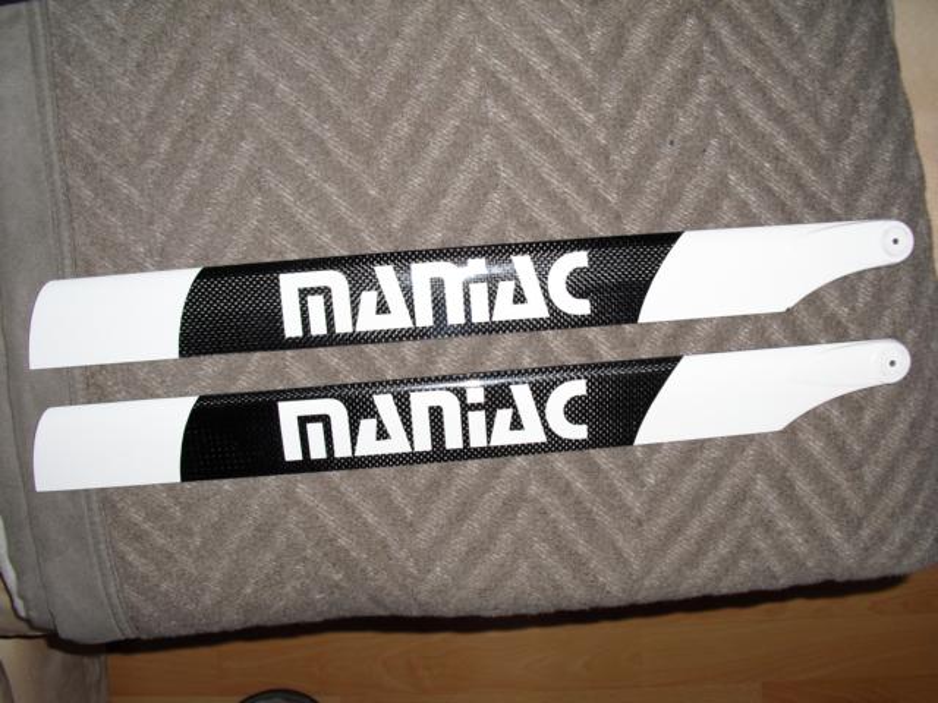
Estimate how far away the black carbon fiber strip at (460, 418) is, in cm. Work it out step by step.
Edges: (181, 441), (652, 402)
Actual span ~ 32.1 cm
Apparent span = sqrt((652 - 181)**2 + (441 - 402)**2) = 473 px
Focal length ~ 970 px
Depth = focal length * actual span / apparent span = 970 * 32.1 / 473 = 65.8 cm
